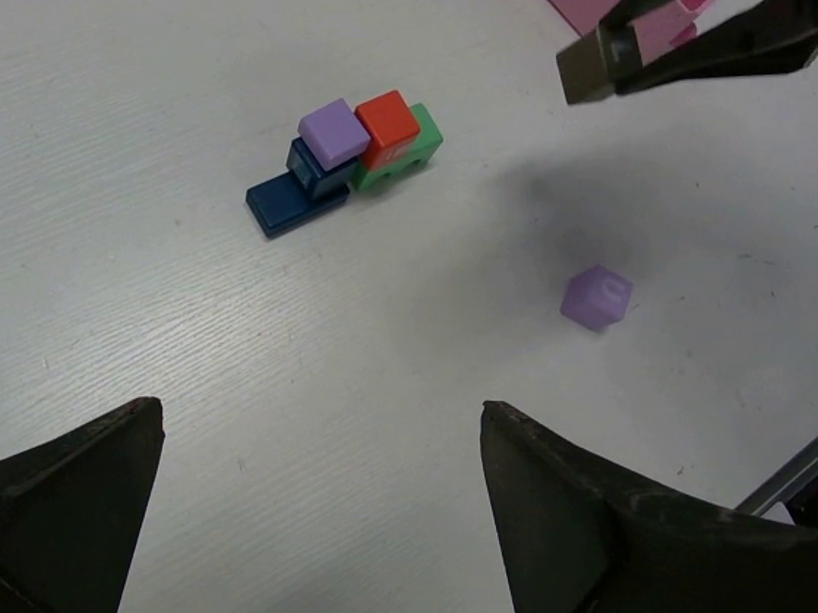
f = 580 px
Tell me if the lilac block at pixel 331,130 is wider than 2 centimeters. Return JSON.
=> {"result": true}
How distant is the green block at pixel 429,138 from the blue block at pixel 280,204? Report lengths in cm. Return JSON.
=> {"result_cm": 10.6}
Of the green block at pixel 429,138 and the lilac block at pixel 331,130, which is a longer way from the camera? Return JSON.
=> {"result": "green block"}
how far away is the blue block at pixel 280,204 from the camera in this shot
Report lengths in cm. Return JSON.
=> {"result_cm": 35.4}
